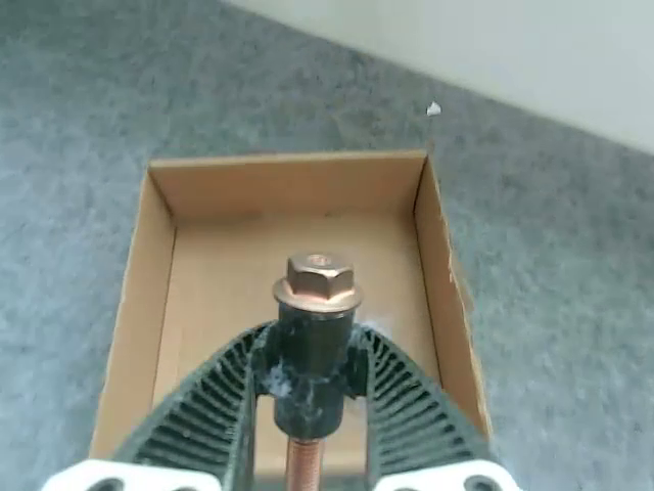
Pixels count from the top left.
Query: So how far is the cardboard box at pixel <162, 220> from the sleeved bolt at pixel <314, 293>?
Result: approximately 19.8 centimetres
Query: What's the depth of the surface at <454, 179> in this frame?
Result: approximately 31.7 centimetres
Query: How far from the surface at <454, 179> is the surface at <467, 57>?
Result: approximately 9.8 centimetres
